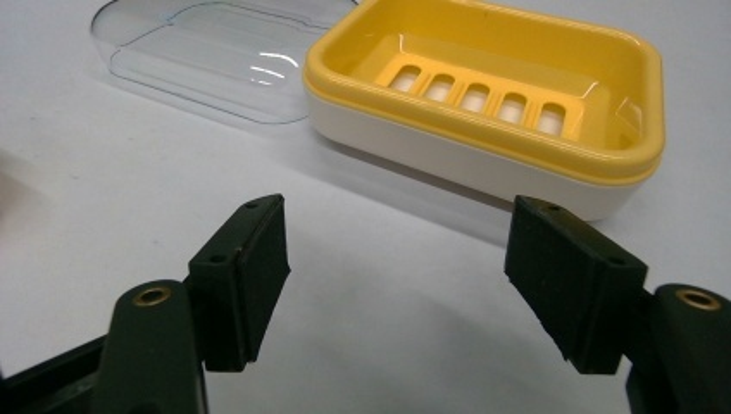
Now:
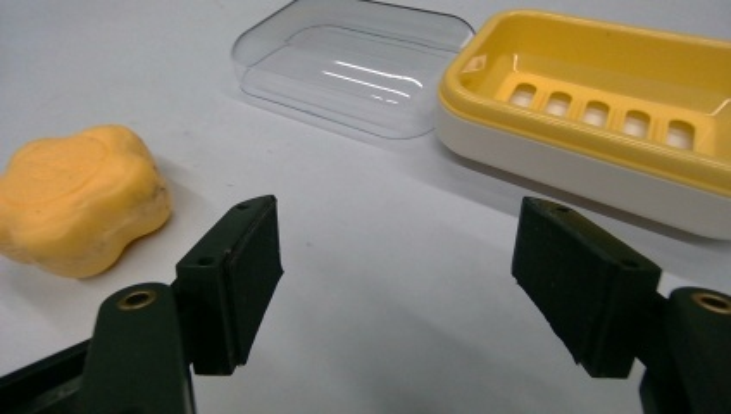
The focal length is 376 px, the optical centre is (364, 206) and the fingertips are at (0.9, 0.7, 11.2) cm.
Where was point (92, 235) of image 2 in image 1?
out of view
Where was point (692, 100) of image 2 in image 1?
[564, 83]
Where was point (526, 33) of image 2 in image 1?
[409, 12]
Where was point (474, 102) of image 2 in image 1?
[349, 86]
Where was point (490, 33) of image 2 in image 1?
[366, 11]
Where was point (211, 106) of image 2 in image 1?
[69, 88]
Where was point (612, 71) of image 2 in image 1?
[493, 53]
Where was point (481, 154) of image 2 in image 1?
[357, 140]
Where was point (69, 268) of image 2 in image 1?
out of view
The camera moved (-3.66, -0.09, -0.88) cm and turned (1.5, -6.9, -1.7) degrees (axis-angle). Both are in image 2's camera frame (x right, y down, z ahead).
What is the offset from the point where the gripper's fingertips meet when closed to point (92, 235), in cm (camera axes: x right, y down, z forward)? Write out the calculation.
In image 1: out of view, so can't triangulate
Depth by eye ≈ 13.2 cm
Right of the camera ≈ -9.7 cm
Down from the camera ≈ 1.0 cm
Offset = (right, down, depth) - fingertips = (-9.7, 1.0, 13.2) - (0.9, 0.7, 11.2) = (-10.6, 0.3, 2.0) cm
Would the fingertips close on that exact spot? no
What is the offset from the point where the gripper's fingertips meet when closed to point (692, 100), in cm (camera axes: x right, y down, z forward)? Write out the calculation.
In image 1: (564, 83)
Lens distortion: small
Corrected for the turn = (564, 83) rotated by (-1.5, 6.9, 1.7) degrees = (628, 92)
Shift in x = 628 - 692 = -64 px
Pixels from centre = 628 - 364 = 264 px
Depth = (focal length × move right - pixels from centre × move ahead) / shift = (376 × (-3.66) - 264 × (-0.88)) / (-64) = (-1376.16 - (-232.32)) / (-64) = -1143.84 / (-64) = 17.9 cm
Right of the camera = (x - centre x) × depth / focal length = (692 - 364) × 17.9 / 376 = 15.6 cm
Down from the camera = (y - centre y) × depth / focal length = (100 - 206) × 17.9 / 376 = -5.0 cm
Offset = (right, down, depth) - fingertips = (15.6, -5.0, 17.9) - (0.9, 0.7, 11.2) = (14.7, -5.7, 6.7) cm
Would the fingertips close on that exact spot? no
